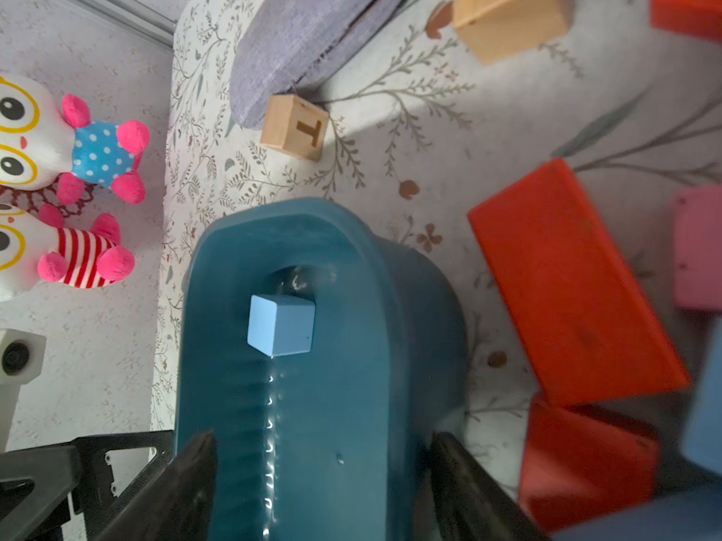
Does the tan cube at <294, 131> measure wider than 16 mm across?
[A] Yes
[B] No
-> [A]
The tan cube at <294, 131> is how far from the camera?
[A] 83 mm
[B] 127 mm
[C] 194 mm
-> [C]
